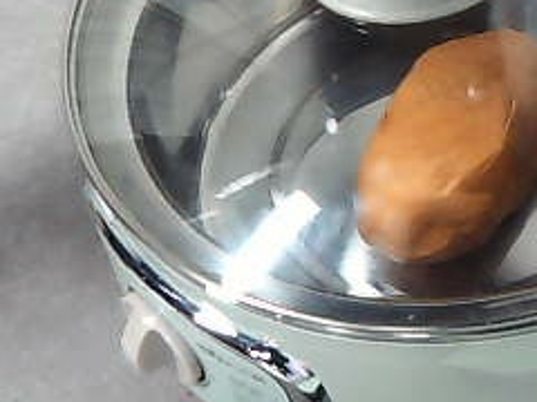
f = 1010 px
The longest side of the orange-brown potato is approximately 8.9 cm.
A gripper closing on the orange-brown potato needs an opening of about 5.8 cm.
